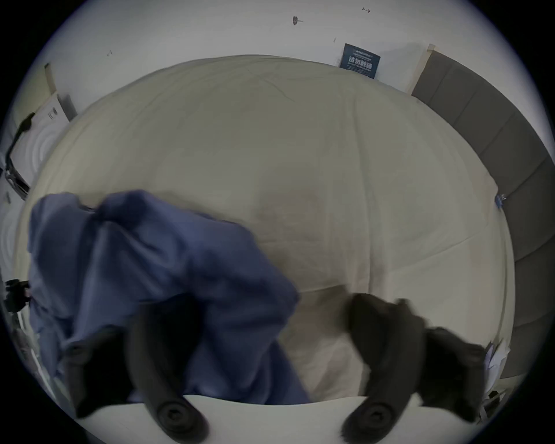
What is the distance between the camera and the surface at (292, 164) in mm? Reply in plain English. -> The depth of the surface at (292, 164) is 131 mm.
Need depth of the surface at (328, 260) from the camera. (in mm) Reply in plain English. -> The camera is separated from the surface at (328, 260) by 103 mm.
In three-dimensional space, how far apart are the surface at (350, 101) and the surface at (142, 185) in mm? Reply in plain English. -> The surface at (350, 101) and the surface at (142, 185) are 311 mm apart.
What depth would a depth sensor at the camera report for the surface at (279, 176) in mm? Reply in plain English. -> The camera is separated from the surface at (279, 176) by 125 mm.
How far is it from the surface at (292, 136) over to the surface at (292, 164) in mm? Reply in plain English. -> The segment joining the surface at (292, 136) and the surface at (292, 164) has a length of 39 mm.
